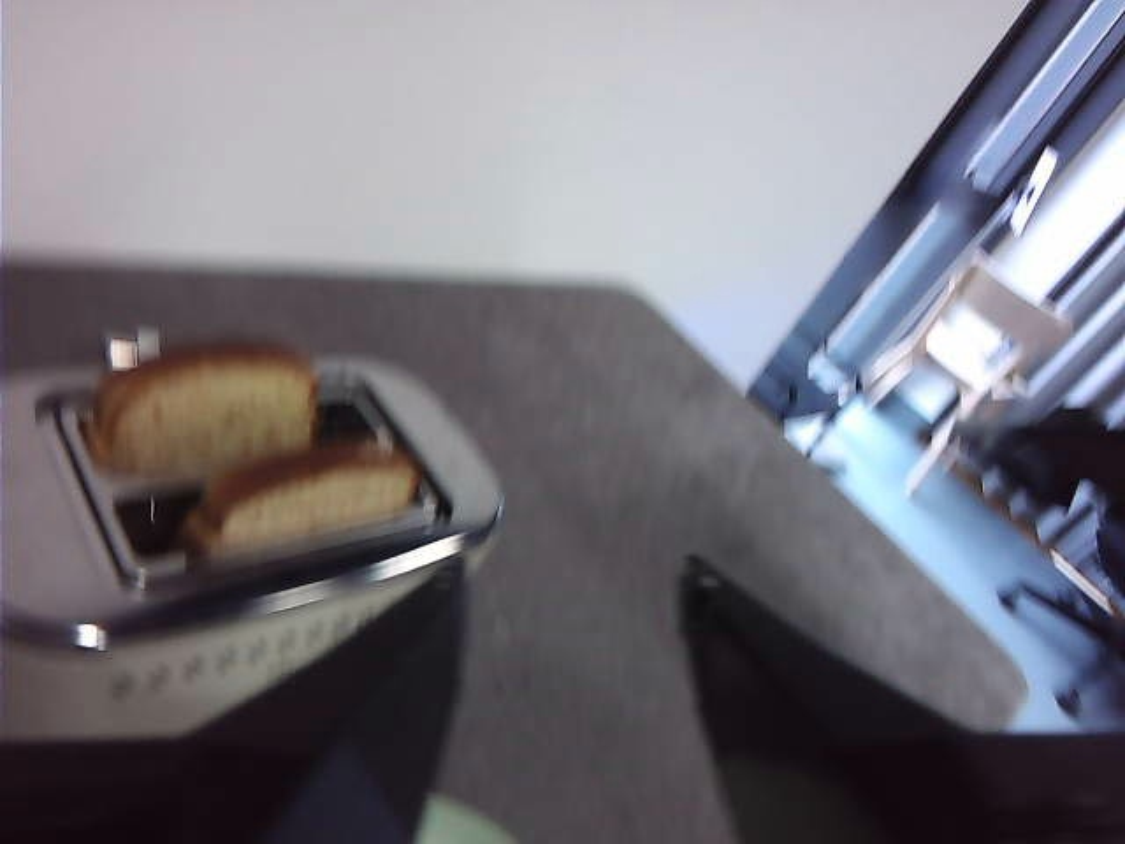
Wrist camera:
1. For a two-finger grasp, how wide is the bread @ 204,408? [mm]
62 millimeters
2. Please determine how far apart the bread @ 204,408 and the toaster @ 130,640 are. [mm]
119 millimeters
3. So which is further, the bread @ 204,408 or the toaster @ 130,640?
the bread
